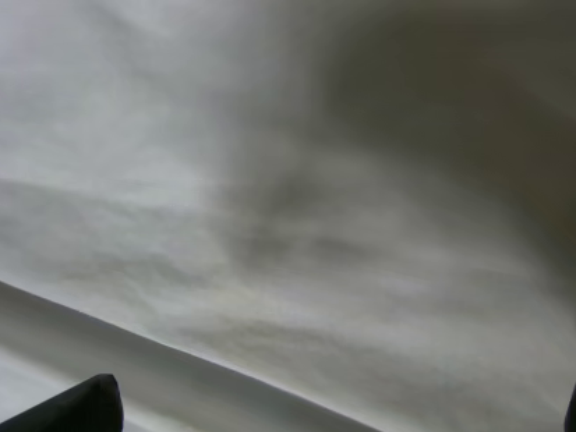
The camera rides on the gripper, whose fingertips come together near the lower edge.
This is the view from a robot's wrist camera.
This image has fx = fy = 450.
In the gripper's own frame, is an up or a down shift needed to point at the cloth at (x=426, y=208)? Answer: up
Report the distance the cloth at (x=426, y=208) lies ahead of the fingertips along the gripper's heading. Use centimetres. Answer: 4
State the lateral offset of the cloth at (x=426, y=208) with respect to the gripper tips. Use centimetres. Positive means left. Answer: -2
